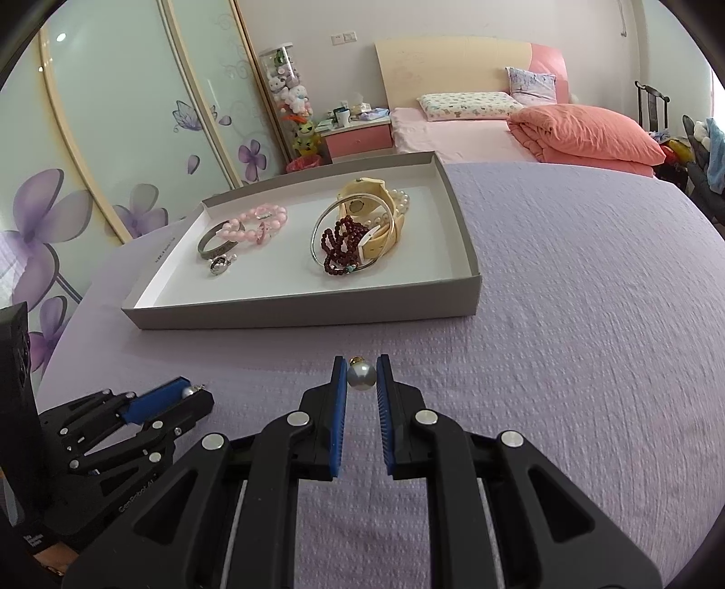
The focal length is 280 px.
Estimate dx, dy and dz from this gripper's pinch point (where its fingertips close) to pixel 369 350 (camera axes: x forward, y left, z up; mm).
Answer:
(39, -3, 2)

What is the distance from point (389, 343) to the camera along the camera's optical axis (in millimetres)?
169

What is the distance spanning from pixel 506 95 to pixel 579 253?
1.938 metres

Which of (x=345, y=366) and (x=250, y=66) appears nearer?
(x=345, y=366)

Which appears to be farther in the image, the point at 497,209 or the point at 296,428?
the point at 497,209

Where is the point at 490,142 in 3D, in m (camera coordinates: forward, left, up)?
(1.079, -0.606, 0.713)

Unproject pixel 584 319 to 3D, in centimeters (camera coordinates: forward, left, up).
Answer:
(14.3, -14.9, -1.7)

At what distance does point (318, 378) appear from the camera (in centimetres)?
16.2

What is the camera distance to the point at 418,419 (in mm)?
78

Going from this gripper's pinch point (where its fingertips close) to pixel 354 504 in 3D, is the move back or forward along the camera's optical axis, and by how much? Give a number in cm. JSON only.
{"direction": "back", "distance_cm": 2.1}

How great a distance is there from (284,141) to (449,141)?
1.404 meters

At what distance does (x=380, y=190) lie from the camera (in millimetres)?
245

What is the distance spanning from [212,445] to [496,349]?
15.0cm

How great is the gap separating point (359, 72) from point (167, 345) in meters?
2.129

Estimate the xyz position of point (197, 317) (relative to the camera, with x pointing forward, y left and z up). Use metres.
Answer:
(0.194, 0.131, -0.019)

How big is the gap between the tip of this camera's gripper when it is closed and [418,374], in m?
0.039

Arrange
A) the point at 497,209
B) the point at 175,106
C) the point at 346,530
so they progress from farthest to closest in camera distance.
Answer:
the point at 175,106 → the point at 497,209 → the point at 346,530

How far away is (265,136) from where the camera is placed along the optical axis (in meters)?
1.723

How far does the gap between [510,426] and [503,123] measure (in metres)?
1.714

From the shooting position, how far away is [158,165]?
0.838 m

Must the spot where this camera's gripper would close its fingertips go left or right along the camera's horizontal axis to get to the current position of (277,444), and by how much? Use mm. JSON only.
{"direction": "left", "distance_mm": 24}

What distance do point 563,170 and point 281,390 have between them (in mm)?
408

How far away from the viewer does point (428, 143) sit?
1.157m

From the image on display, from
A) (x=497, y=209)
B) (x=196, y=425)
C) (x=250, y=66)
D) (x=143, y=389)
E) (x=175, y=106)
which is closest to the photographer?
(x=196, y=425)

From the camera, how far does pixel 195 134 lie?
40.82 inches

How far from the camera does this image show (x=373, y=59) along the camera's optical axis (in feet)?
4.815

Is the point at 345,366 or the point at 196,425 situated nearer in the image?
the point at 345,366
